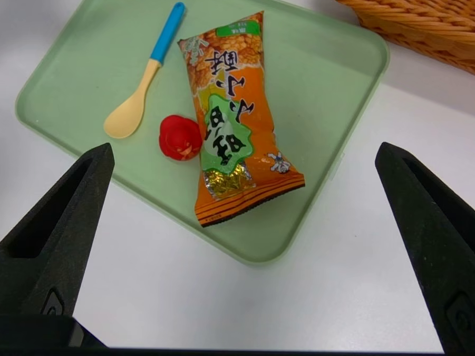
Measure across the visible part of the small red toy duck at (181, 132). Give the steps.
Physical size: about 4.7 cm
Opposite edges: (178, 160), (183, 116)
Size in pixels = sqrt((183 - 178)^2 + (160 - 116)^2) = 44 px
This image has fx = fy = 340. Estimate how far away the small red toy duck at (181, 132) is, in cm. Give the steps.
Depth = focal length * physical size / size in pixels = 340 * 4.7 / 44 = 36.3 cm
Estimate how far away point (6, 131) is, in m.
0.441
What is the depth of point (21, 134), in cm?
43.4
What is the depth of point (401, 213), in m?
0.101
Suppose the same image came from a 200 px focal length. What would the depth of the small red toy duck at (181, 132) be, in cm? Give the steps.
Depth = focal length * physical size / size in pixels = 200 * 4.7 / 44 = 21.4 cm
